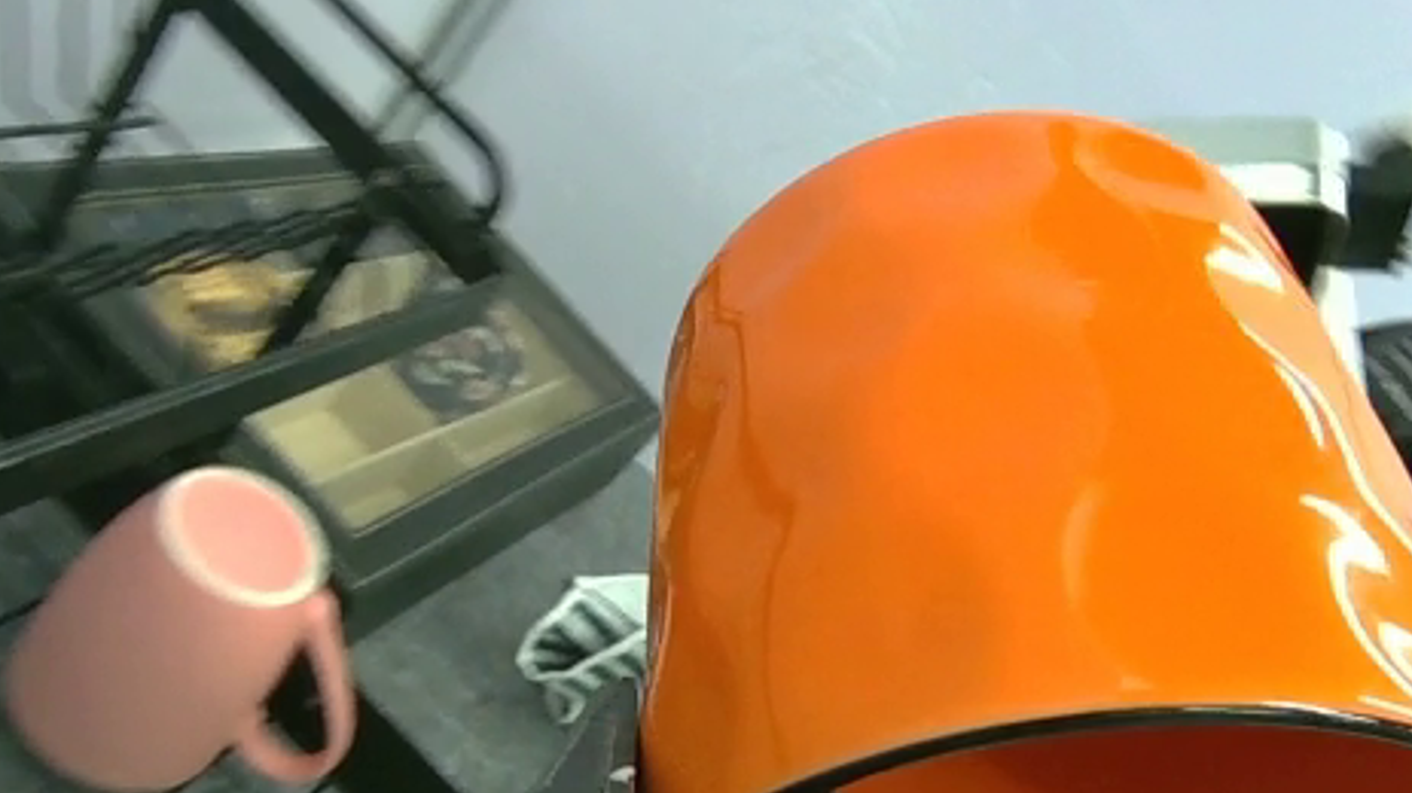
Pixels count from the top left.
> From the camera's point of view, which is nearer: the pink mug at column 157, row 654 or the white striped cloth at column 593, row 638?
the pink mug
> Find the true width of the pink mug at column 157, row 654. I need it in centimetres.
~11.1 centimetres
